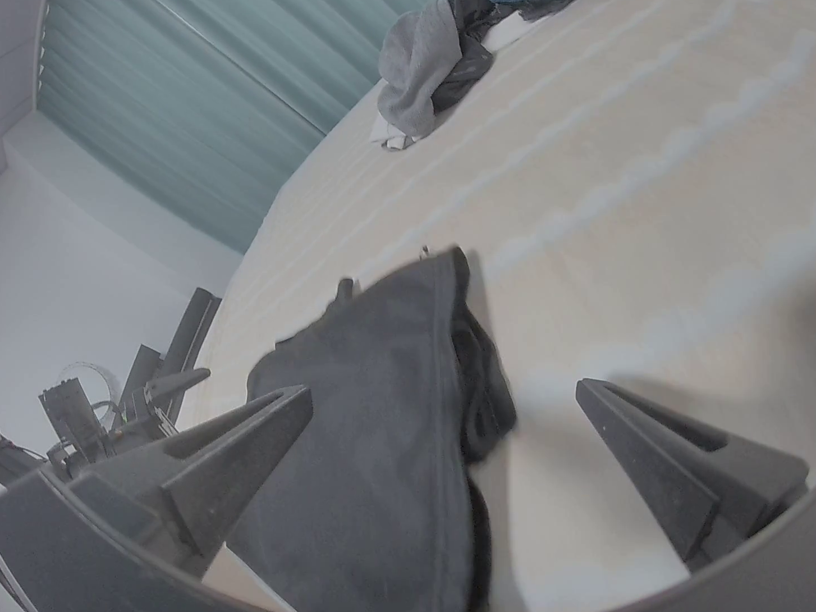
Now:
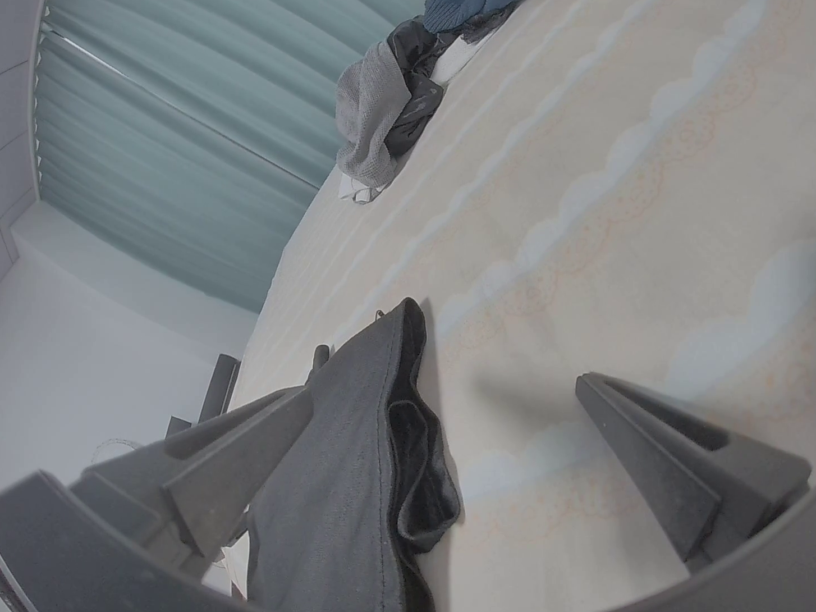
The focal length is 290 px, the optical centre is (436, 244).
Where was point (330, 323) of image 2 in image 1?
[351, 259]
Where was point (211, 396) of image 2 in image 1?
[183, 328]
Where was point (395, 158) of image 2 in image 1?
[436, 112]
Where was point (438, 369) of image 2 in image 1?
[487, 302]
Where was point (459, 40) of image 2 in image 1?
[516, 14]
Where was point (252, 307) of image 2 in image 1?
[236, 246]
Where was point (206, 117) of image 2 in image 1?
[223, 44]
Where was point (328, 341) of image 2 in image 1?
[352, 275]
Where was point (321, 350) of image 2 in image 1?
[346, 282]
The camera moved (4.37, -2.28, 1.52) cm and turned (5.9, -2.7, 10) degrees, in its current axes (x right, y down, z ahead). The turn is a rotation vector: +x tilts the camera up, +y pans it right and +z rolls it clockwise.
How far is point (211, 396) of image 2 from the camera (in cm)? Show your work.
Same point in image 1: (183, 328)
Lens distortion: too large to triangulate
Depth ≈ 178.5 cm
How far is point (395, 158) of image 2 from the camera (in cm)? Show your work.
Same point in image 1: (436, 112)
Lens distortion: small
With the camera's turn undone = (436, 112) rotated by (-5.9, 2.7, -10) degrees = (430, 147)
Parallax in x = 430 - 395 = 35 px
Pixels from centre = 430 - 436 = -6 px
Depth = (focal length × move right - pixels from centre × move ahead) / parallax = (290 × 4.37 - (-6) × 1.52) / 35 = (1267.3 - (-9.12)) / 35 = 1276.42 / 35 = 36.5 cm
